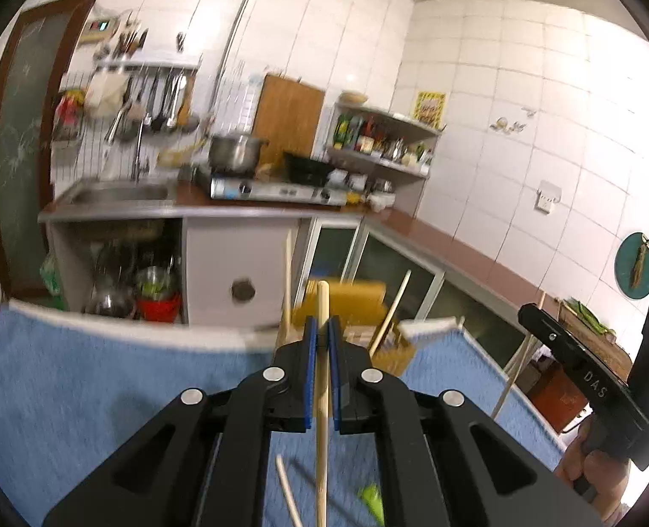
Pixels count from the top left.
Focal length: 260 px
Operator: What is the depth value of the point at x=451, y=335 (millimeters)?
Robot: 566 mm
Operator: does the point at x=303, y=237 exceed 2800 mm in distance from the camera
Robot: no
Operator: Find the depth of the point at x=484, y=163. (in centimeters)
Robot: 132.1 cm
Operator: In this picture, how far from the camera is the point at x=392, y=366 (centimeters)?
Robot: 28.6 cm
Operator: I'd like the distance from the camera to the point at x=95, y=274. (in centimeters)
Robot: 107.2 cm
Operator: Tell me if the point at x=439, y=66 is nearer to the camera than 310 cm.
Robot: yes
